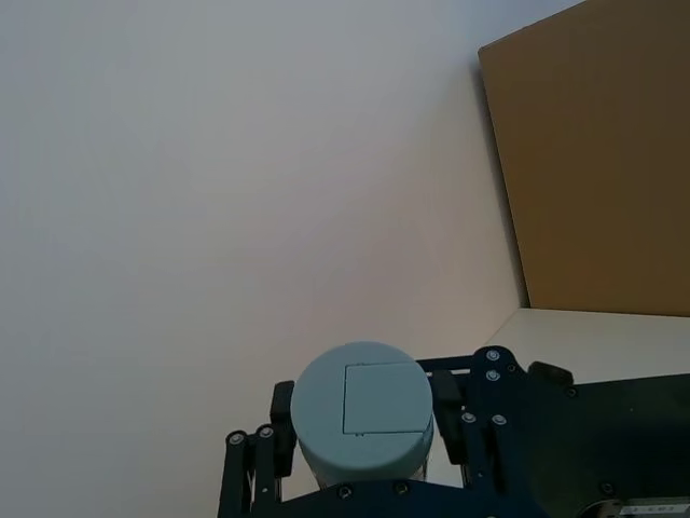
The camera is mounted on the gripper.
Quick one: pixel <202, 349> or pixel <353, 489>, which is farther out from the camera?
Pixel <202, 349>.
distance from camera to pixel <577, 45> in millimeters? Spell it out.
Six hundred fifty-one millimetres.
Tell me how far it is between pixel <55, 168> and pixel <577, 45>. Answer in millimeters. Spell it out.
Seven hundred sixteen millimetres.
